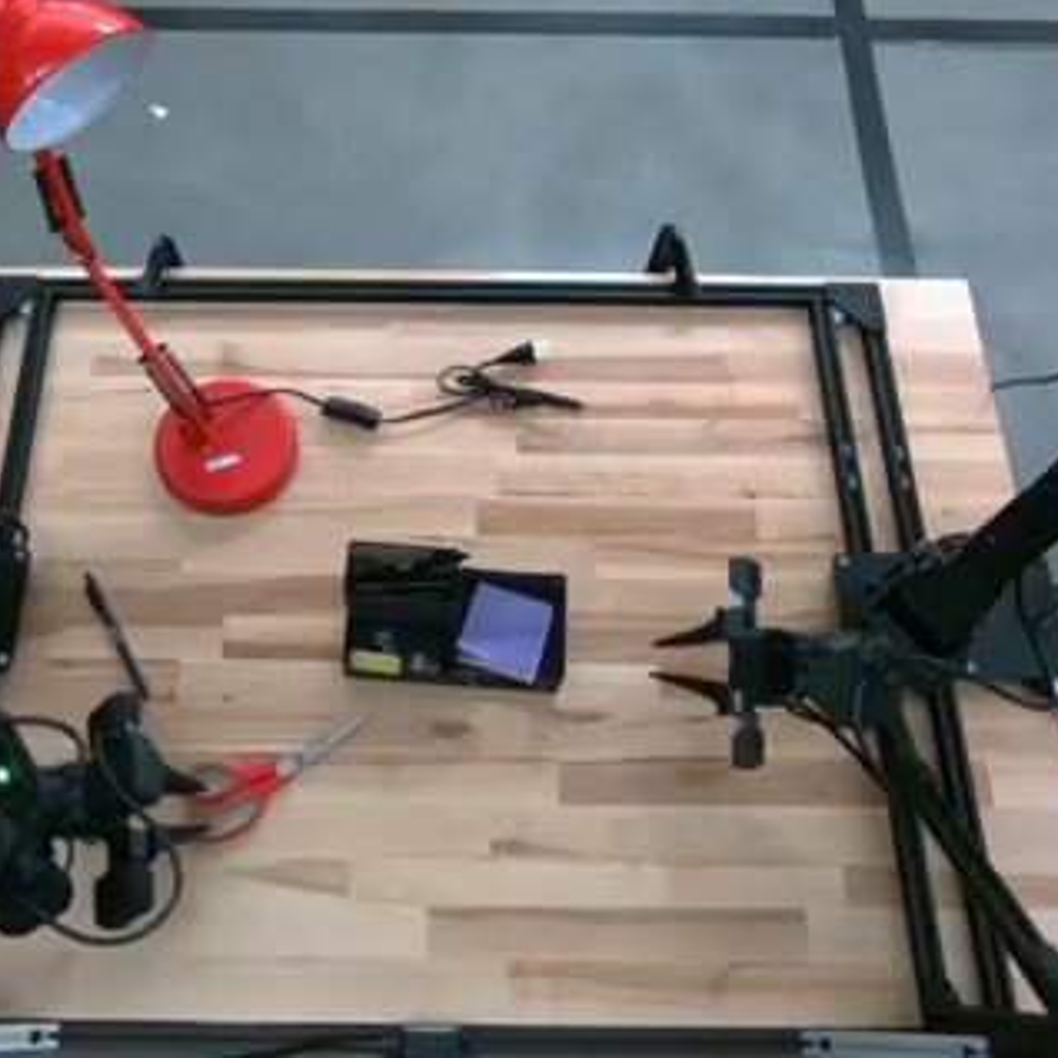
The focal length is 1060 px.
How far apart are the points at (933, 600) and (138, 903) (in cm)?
67.0
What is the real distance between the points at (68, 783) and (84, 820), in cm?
3.2
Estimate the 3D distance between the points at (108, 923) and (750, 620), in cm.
59.3
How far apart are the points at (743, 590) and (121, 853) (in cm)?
56.8
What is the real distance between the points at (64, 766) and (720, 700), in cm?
55.1
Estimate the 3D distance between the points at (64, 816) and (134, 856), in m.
0.067
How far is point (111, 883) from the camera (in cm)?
83.9
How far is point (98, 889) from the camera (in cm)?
85.4
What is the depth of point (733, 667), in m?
0.867
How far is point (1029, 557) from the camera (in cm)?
78.6
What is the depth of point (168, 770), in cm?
92.7
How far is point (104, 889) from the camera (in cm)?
84.5
